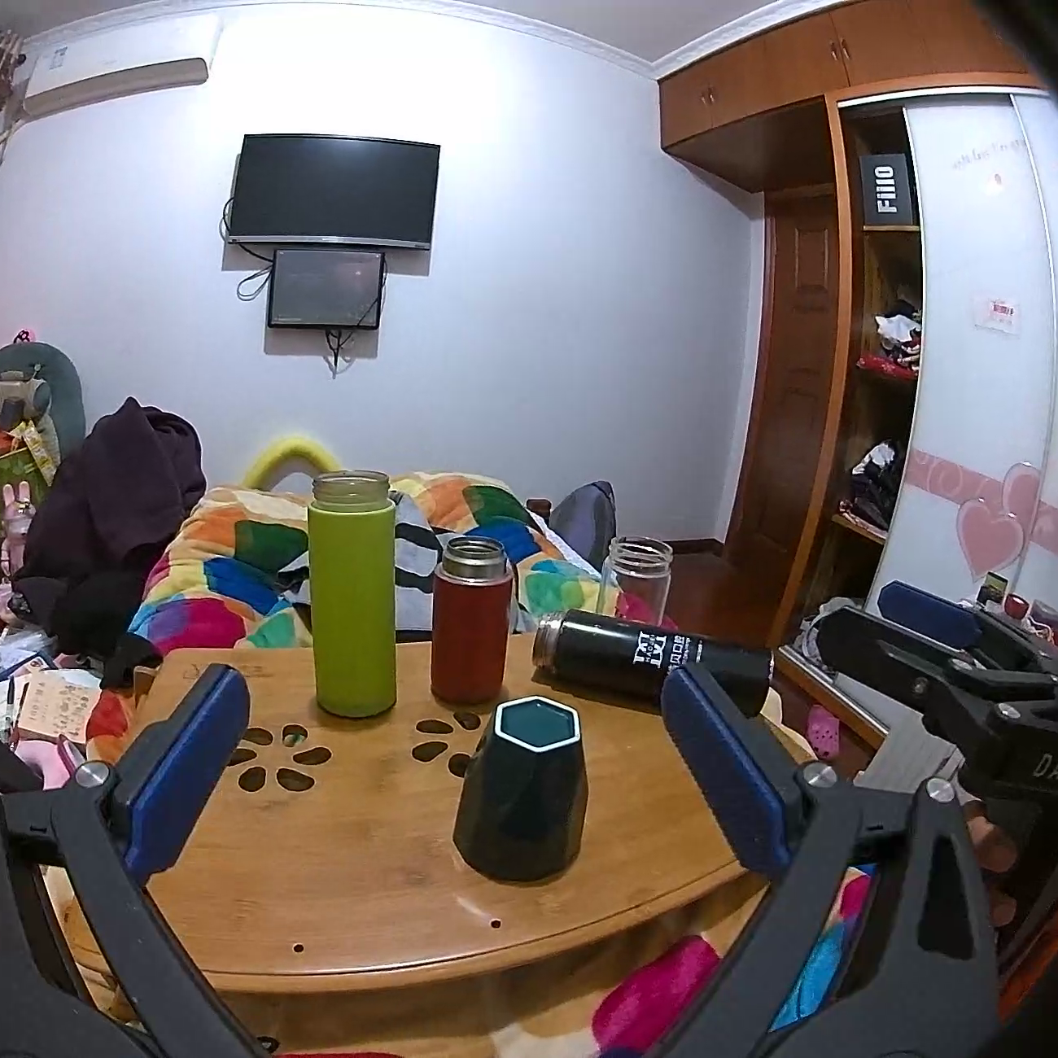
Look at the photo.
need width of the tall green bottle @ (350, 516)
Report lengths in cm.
Around 5.8 cm across.
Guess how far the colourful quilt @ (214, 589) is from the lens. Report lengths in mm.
Looks like 714 mm.
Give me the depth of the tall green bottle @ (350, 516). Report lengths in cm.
Estimated at 31.9 cm.
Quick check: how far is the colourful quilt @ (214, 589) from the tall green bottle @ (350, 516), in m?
That's roughly 0.514 m.
